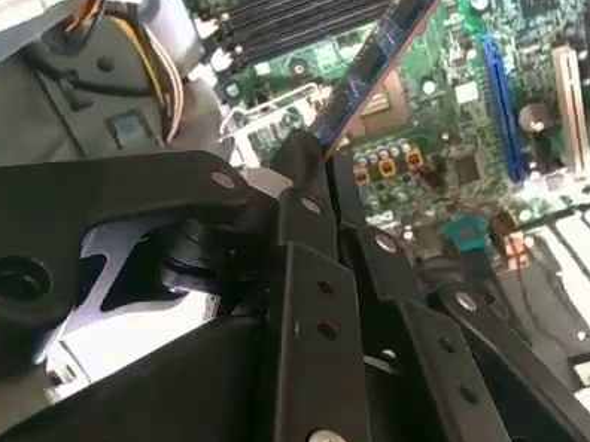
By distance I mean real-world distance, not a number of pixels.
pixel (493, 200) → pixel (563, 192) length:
0.049 m
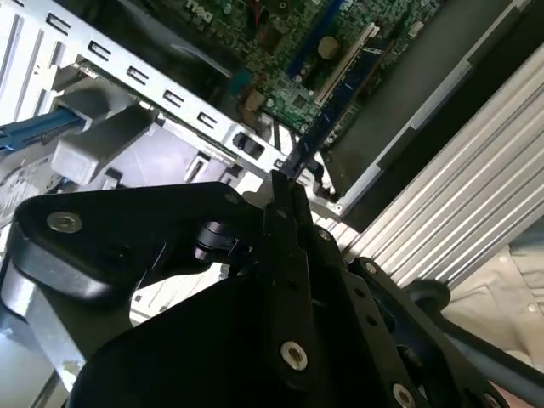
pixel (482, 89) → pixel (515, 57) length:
0.022 m
